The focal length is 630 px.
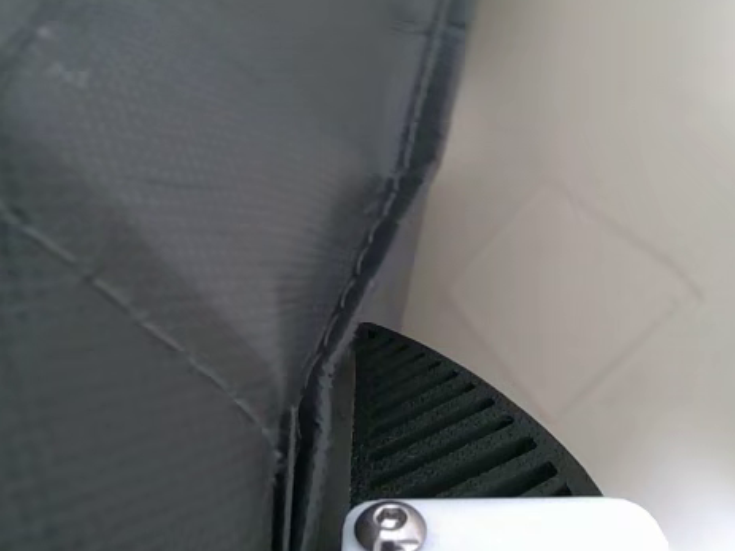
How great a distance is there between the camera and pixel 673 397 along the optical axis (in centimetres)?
15.3

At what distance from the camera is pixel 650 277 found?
0.554 feet

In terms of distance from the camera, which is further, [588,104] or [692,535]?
[588,104]

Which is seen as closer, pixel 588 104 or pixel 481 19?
pixel 588 104

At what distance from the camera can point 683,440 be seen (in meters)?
0.147

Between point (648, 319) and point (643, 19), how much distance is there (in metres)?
0.104

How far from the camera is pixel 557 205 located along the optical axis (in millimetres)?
197

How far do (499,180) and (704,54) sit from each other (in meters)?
0.070

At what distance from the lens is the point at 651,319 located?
0.538 feet

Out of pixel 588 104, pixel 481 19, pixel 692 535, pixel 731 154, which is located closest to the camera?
pixel 692 535

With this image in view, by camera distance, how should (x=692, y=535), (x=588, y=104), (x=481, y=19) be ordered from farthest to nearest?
(x=481, y=19), (x=588, y=104), (x=692, y=535)

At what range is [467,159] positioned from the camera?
230mm

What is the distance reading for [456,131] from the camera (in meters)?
0.239

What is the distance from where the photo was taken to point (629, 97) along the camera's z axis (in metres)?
0.196

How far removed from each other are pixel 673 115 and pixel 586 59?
0.042 meters

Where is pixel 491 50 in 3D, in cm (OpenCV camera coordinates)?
(4.8, -8.7, 24.5)

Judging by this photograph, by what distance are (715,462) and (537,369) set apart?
0.052 meters

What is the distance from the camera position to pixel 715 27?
0.187 m

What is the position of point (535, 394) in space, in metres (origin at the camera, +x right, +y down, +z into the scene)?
(0.048, 0.034, 0.176)

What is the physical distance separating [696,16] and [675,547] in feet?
0.505

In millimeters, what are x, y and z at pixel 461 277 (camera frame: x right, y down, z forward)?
(31, 1, 210)

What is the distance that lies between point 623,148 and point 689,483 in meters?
0.099

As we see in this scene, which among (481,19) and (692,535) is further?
(481,19)
